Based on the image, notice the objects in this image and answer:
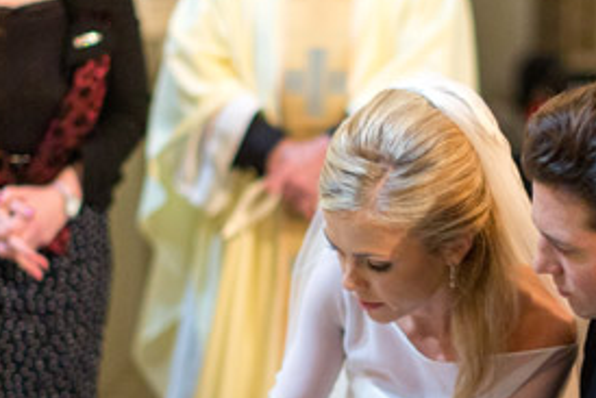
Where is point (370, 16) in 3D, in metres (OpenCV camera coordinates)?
(0.19, -0.47, 3.90)

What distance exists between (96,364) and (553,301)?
1.50m

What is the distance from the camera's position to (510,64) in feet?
30.2

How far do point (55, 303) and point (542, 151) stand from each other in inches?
71.0

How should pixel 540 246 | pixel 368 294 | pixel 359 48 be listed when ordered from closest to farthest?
pixel 540 246
pixel 368 294
pixel 359 48

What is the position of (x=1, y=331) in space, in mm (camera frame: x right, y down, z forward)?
(-628, 282, 3224)

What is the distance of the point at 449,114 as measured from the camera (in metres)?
2.11

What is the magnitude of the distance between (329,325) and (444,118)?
0.43 m

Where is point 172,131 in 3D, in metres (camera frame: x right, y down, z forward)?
(-0.33, -0.18, 3.98)

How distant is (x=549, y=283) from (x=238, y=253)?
1.83 m

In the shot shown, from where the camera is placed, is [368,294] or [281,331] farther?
[281,331]

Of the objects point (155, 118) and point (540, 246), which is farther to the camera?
point (155, 118)

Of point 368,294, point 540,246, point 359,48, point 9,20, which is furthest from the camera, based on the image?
point 359,48

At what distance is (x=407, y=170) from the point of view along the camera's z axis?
80.2 inches

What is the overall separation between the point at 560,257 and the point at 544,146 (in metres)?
0.14

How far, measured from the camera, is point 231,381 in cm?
395

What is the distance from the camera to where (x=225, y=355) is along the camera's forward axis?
398 cm

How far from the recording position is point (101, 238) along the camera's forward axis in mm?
3409

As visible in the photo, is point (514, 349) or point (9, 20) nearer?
point (514, 349)

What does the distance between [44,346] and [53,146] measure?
43 cm

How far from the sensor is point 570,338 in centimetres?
218

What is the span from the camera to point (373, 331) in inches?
91.5

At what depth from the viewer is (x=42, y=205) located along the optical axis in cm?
322
